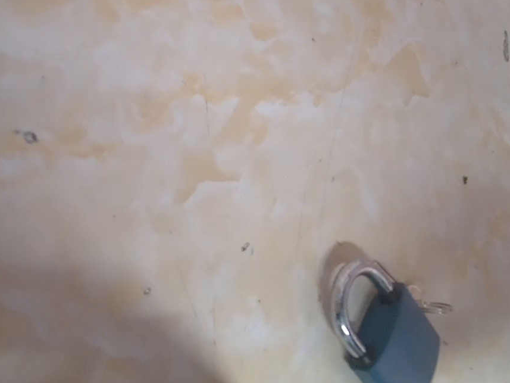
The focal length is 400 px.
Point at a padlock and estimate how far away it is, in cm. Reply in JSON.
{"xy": [393, 346], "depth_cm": 17.0}
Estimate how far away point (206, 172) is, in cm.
14.0
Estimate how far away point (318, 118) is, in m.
0.175
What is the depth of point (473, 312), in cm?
24.9
